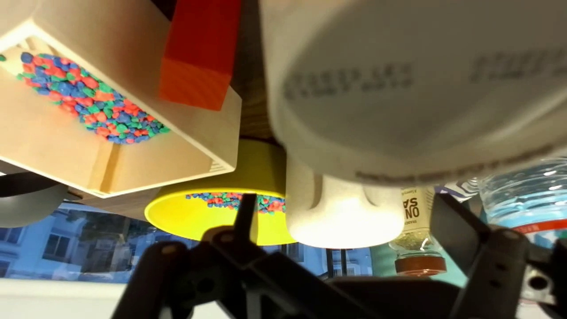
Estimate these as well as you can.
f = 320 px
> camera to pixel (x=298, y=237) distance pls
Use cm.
21.3 centimetres.
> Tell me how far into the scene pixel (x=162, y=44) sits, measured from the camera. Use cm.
17.8 centimetres.
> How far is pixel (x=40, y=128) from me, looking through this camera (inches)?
9.3 inches.
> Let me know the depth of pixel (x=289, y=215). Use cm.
20.7 centimetres.
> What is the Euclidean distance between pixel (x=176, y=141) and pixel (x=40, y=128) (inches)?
3.8 inches.
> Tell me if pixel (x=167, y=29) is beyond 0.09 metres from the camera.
Yes.
